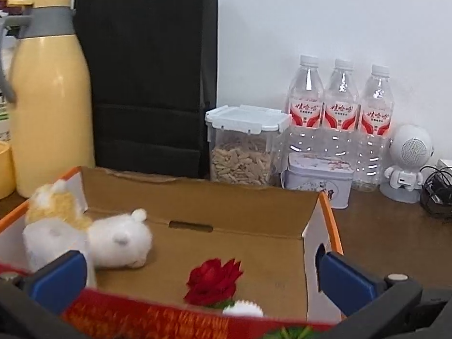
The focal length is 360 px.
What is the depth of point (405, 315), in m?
0.073
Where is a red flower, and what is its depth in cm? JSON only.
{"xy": [210, 281], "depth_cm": 32.1}
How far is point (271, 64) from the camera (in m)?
0.630
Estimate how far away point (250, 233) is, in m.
0.465
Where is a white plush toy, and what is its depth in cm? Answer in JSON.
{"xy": [119, 240], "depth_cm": 34.6}
